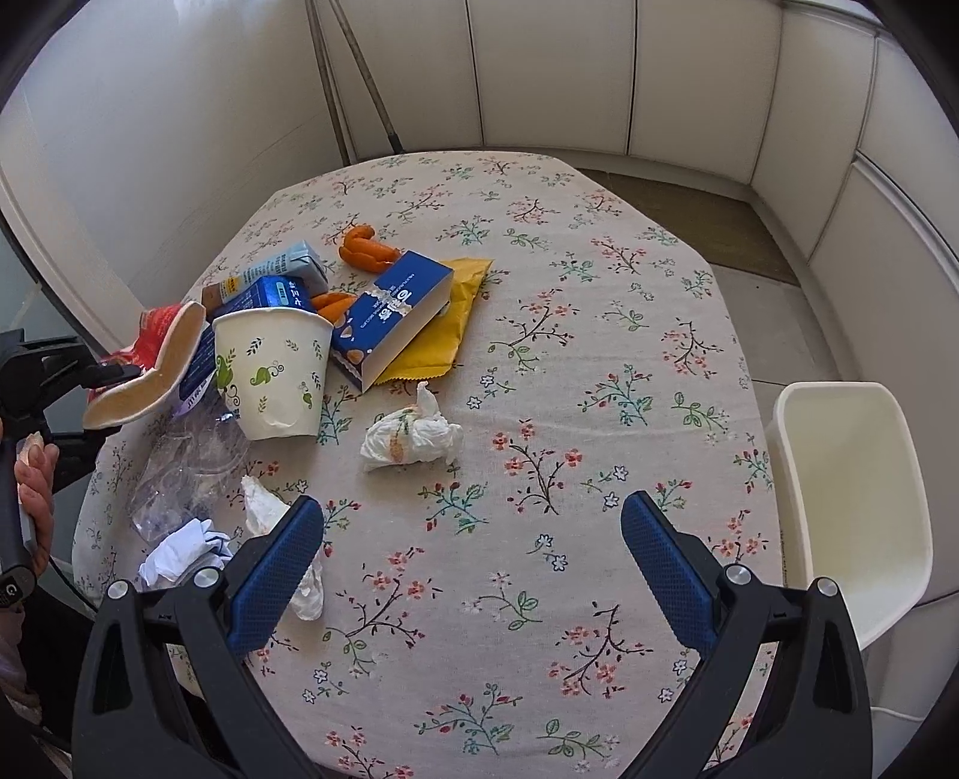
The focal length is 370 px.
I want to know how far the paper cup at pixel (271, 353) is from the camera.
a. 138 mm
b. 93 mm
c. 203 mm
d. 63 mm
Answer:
c
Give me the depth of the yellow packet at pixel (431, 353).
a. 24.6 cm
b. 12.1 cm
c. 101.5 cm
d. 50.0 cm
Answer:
a
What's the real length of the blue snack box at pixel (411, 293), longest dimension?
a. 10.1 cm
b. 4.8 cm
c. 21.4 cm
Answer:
a
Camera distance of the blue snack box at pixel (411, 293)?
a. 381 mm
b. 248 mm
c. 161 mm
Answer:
b
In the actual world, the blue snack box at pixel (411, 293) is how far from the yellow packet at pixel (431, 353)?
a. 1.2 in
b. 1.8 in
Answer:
b
